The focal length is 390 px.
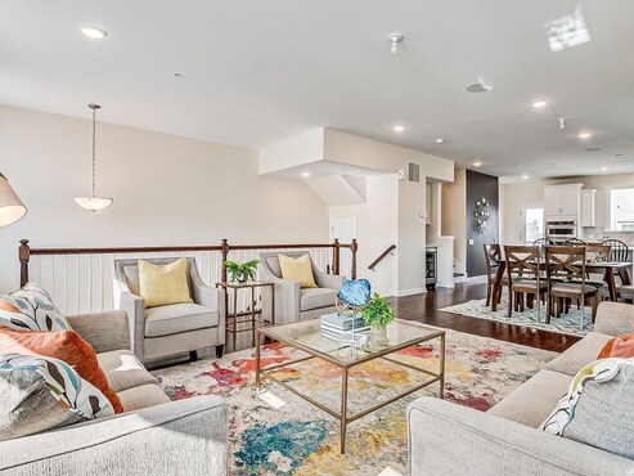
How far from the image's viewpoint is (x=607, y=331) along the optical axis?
7.56ft

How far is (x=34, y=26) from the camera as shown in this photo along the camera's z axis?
9.75 ft

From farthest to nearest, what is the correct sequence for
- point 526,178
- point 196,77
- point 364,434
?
point 526,178 → point 196,77 → point 364,434

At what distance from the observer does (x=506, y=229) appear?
10.9 m

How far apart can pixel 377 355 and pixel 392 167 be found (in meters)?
4.85

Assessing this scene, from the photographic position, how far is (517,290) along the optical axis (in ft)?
15.6

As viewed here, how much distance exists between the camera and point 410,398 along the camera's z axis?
2.61 metres

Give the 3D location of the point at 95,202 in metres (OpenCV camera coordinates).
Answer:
(-2.61, -0.42, 4.90)

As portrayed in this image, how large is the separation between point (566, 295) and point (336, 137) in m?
3.64

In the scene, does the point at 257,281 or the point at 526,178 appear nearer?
the point at 257,281

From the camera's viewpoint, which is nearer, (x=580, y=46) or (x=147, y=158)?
(x=580, y=46)

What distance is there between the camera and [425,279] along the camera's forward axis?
731 centimetres

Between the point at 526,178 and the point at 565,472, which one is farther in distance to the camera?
the point at 526,178

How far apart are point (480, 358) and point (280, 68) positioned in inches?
123

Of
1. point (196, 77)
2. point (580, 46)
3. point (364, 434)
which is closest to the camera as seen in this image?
point (364, 434)

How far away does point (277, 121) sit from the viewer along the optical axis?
521 centimetres

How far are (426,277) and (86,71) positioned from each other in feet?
20.6

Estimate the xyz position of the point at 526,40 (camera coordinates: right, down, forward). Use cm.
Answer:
(161, -151, 285)

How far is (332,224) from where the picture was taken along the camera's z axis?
796 centimetres

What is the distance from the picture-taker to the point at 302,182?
7663 millimetres

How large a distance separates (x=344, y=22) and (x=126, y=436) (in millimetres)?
2725

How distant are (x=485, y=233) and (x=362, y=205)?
3.95m

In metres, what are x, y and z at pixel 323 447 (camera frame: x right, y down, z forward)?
(0.04, 1.08, 2.03)
